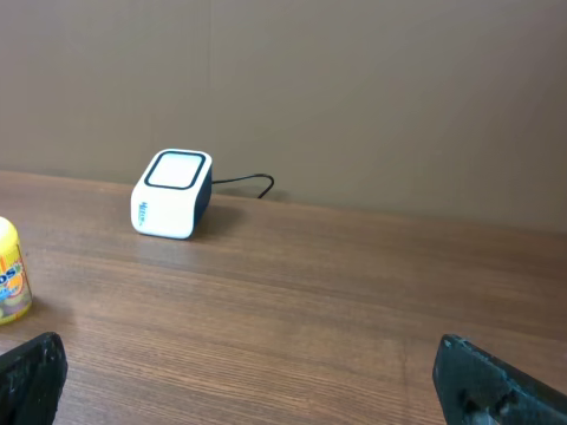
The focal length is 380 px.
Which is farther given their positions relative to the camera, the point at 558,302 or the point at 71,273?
the point at 558,302

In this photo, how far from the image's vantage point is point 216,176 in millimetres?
661

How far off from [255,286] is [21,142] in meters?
0.573

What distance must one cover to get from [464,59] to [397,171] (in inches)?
6.98

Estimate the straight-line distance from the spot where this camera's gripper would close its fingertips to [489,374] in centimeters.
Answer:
5.1

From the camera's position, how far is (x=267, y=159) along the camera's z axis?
0.637 m

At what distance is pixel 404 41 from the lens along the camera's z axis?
21.25 inches

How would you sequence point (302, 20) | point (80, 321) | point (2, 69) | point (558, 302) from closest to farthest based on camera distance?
point (80, 321)
point (558, 302)
point (302, 20)
point (2, 69)

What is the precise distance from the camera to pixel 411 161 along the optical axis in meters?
0.607

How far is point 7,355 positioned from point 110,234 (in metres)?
0.468

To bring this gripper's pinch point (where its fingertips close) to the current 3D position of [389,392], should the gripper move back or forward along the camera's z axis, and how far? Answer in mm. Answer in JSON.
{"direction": "forward", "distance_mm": 221}

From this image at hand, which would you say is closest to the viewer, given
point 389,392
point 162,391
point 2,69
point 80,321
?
point 162,391

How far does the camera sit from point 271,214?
0.599 m

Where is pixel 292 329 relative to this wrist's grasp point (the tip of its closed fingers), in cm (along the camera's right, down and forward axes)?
(1.6, 7.9, 27.6)

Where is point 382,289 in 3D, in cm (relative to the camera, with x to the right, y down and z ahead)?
(11.0, 8.7, 44.3)

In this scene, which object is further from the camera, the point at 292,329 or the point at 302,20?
the point at 302,20

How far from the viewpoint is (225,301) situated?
15.69 inches

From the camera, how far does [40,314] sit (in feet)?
1.163

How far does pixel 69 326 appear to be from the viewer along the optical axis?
34.5 centimetres

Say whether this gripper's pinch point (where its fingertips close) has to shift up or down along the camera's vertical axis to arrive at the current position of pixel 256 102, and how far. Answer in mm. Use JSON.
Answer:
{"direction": "up", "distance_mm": 208}

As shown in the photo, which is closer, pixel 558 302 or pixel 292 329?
pixel 292 329

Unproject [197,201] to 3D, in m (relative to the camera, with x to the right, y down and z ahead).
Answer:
(-0.115, -0.015, 0.504)

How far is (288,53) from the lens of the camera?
0.564 m

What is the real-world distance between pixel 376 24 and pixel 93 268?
0.487m

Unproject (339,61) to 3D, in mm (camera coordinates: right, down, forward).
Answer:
(80, -218, 561)

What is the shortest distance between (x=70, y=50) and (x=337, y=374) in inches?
24.82

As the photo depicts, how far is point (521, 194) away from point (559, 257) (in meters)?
0.110
